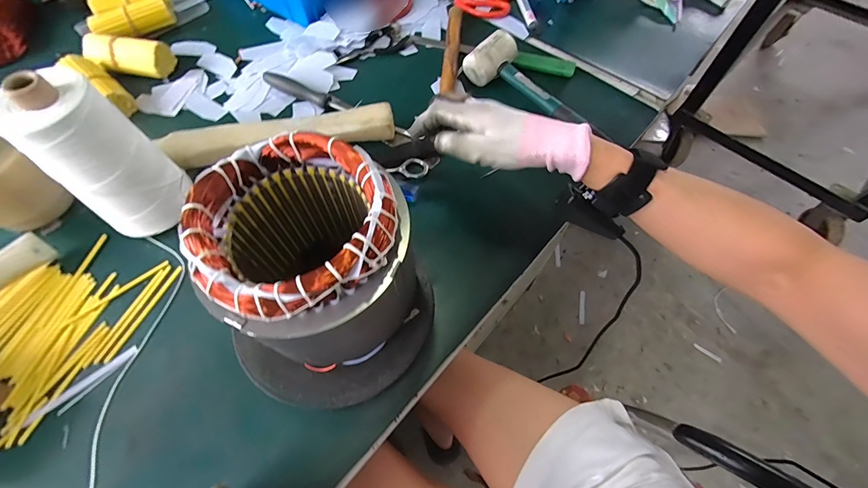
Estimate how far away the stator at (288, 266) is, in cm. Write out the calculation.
Edge pixels: (179, 249), (409, 249)
True span ≈ 19.1 cm
Span in the image = 409 − 179 = 230 px
Focal length ≈ 370 px
Depth = focal length × true span / span in the image = 370 × 19.1 / 230 = 30.7 cm
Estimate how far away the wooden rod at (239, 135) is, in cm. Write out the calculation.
Edge pixels: (164, 152), (393, 120)
True span ≈ 29.2 cm
Span in the image = √((393 − 164)² + (152 − 120)²) = 231 px
Depth = focal length × true span / span in the image = 370 × 29.2 / 231 = 46.8 cm
